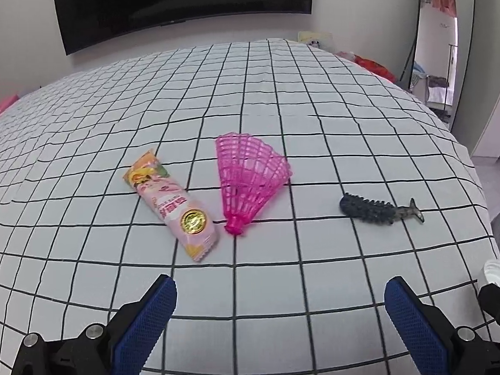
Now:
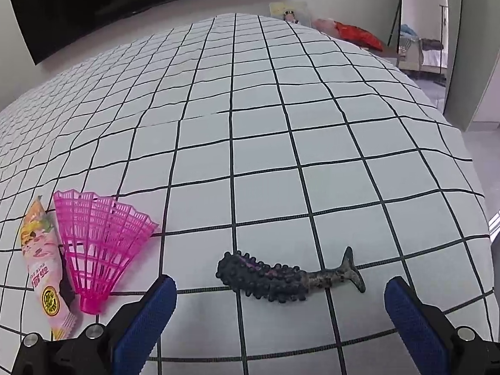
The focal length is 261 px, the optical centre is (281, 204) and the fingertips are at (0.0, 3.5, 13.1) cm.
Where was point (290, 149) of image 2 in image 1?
[363, 145]
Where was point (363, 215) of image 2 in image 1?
[414, 185]
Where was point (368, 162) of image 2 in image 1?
[413, 158]
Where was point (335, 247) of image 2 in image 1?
[403, 199]
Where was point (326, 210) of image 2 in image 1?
[393, 180]
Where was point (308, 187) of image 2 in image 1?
[381, 168]
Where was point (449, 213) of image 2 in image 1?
[463, 190]
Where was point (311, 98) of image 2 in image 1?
[369, 116]
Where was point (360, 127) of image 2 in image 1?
[405, 137]
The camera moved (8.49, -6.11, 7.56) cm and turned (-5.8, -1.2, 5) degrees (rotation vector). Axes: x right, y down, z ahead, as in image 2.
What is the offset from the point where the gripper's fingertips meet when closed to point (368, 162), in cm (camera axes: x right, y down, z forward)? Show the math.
Same point in image 1: (413, 158)
Lens distortion: too large to triangulate
Depth ≈ 17.7 cm
Right of the camera ≈ 6.2 cm
Down from the camera ≈ -3.0 cm
From the fingertips = (right, down, depth) - fingertips = (6.2, -3.0, 17.7) - (0.0, 3.5, 13.1) = (6.2, -6.5, 4.6) cm
Between the fingers? no
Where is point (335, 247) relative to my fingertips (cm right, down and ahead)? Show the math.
Same point in image 1: (403, 199)
Lens distortion: small
Corrected for the turn = (403, 199) rotated by (5.8, 1.2, -5) degrees = (409, 161)
Shift in y = 161 - 247 = -86 px
Pixels from centre = 161 - 204 = -43 px
Depth = (focal length * move down - pixels from centre * move ahead) / shift = (261 * (-6.11) - (-43) * 7.56) / (-86) = (-1594.71 - (-325.08)) / (-86) = -1269.63 / (-86) = 14.8 cm
Right of the camera = (x - centre x) * depth / focal length = (335 - 281) * 14.8 / 261 = 3.1 cm
Down from the camera = (y - centre y) * depth / focal length = (247 - 204) * 14.8 / 261 = 2.4 cm
From the fingertips = (right, down, depth) - fingertips = (3.1, 2.4, 14.8) - (0.0, 3.5, 13.1) = (3.1, -1.1, 1.7) cm
Between the fingers? no
